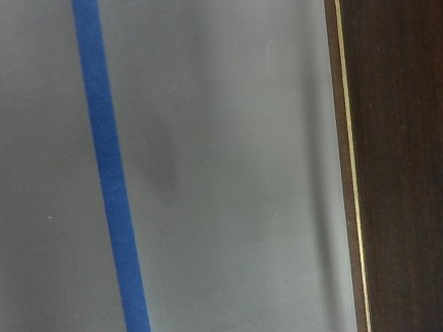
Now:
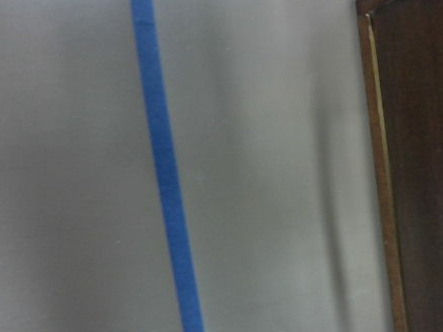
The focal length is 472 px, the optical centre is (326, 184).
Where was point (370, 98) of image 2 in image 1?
[334, 69]
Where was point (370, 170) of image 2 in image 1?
[332, 146]
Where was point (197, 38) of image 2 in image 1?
out of view
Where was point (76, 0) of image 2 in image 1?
out of view
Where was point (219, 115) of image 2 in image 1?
[166, 81]
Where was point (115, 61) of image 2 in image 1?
[46, 16]
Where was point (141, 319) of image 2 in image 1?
[76, 300]
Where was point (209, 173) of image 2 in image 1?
[154, 144]
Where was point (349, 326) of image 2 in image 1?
[307, 309]
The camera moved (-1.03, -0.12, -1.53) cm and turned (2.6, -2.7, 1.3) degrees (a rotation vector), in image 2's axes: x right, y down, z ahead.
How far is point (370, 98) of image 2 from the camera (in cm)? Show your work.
Same point in image 1: (334, 69)
Lens distortion: small
Corrected for the turn = (334, 69) rotated by (-2.6, 2.7, -1.3) degrees = (354, 91)
Disparity in x = 354 - 370 = -16 px
Pixels from centre = 354 - 326 = 28 px
Depth = (focal length * move right - pixels from centre * move ahead) / disparity = (472 * (-1.03) - 28 * (-1.53)) / (-16) = (-486.16 - (-42.84)) / (-16) = -443.32 / (-16) = 27.7 cm
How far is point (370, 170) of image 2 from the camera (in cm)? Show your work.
Same point in image 1: (332, 146)
Lens distortion: small
Corrected for the turn = (332, 146) rotated by (-2.6, 2.7, -1.3) degrees = (354, 167)
Disparity in x = 354 - 370 = -16 px
Pixels from centre = 354 - 326 = 28 px
Depth = (focal length * move right - pixels from centre * move ahead) / disparity = (472 * (-1.03) - 28 * (-1.53)) / (-16) = (-486.16 - (-42.84)) / (-16) = -443.32 / (-16) = 27.7 cm
